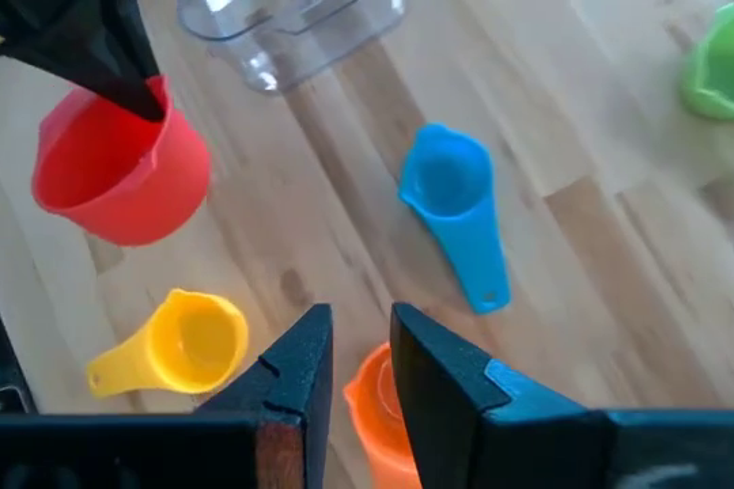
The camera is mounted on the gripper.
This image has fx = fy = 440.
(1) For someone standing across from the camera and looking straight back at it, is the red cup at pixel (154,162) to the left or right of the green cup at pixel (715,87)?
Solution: right
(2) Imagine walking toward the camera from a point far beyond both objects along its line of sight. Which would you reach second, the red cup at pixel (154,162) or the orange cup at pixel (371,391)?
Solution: the red cup
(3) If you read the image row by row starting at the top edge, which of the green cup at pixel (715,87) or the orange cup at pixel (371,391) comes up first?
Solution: the green cup
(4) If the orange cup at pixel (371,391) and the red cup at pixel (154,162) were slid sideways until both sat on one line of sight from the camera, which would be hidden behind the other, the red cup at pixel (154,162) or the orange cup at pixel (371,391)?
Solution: the orange cup
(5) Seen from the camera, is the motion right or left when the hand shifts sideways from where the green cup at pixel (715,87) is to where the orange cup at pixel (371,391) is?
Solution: left
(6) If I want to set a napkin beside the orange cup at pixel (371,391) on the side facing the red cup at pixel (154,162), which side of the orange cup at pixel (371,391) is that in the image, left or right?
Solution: left
